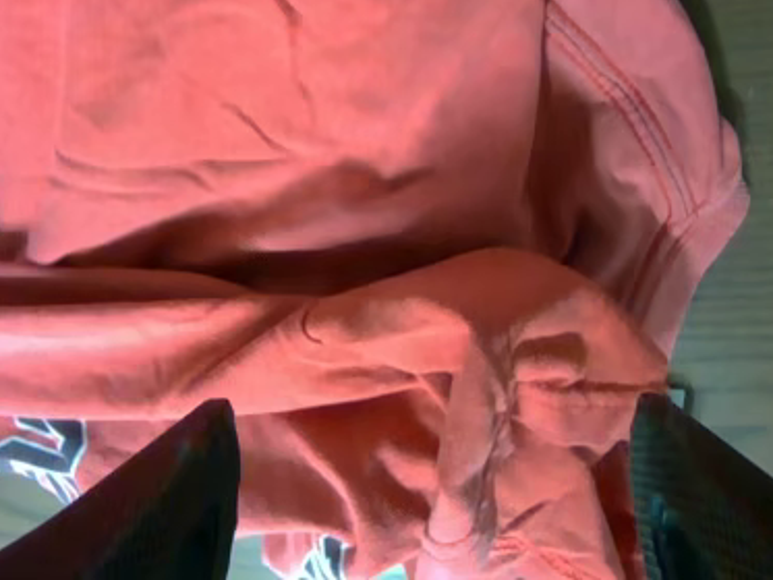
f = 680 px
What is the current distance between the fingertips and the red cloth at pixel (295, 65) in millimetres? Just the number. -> 156
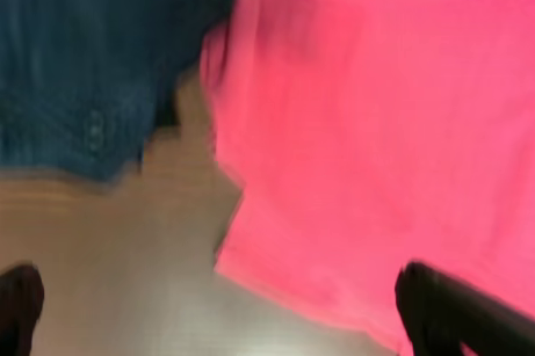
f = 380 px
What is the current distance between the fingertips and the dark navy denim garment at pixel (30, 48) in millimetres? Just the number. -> 289
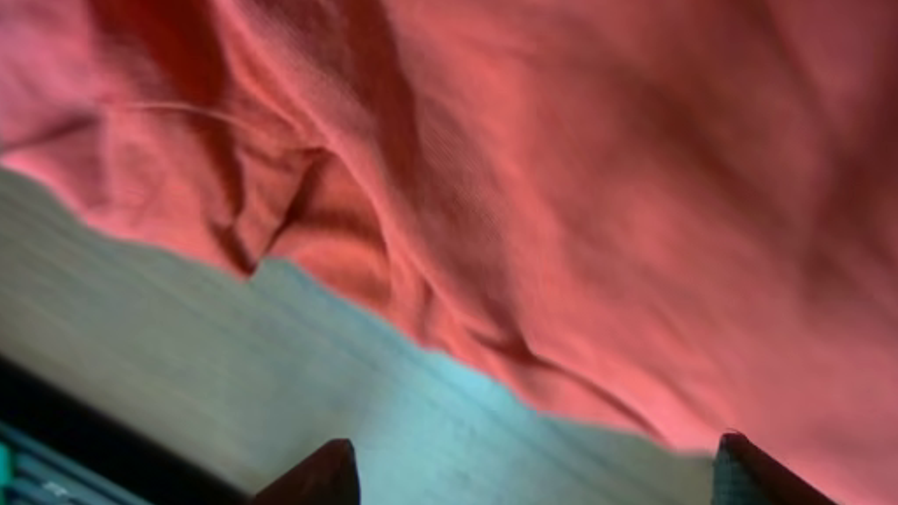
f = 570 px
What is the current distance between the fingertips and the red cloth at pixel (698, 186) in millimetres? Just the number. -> 78
